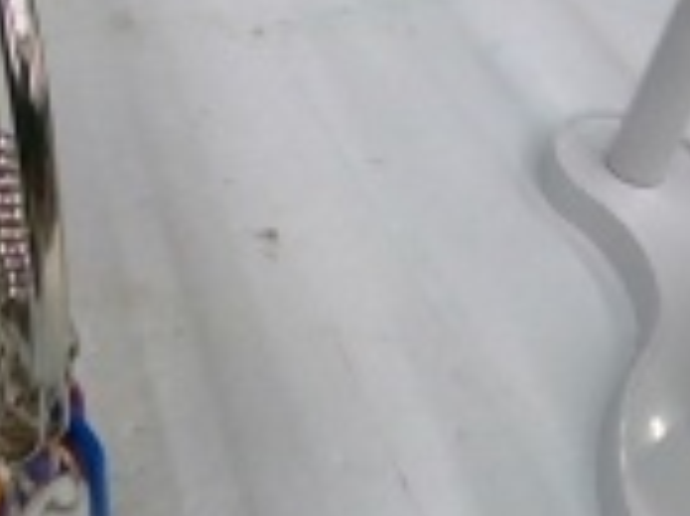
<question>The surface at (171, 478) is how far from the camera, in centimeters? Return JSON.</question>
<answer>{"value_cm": 29.2}</answer>
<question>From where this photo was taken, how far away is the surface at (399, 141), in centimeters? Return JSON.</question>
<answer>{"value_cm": 40.9}</answer>
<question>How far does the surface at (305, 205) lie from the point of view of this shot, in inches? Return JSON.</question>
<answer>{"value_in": 14.8}</answer>
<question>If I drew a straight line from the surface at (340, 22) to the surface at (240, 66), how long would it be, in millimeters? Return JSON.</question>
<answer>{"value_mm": 57}</answer>
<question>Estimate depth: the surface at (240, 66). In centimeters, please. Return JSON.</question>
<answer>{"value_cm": 42.3}</answer>
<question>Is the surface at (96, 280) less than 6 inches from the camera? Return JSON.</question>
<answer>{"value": false}</answer>
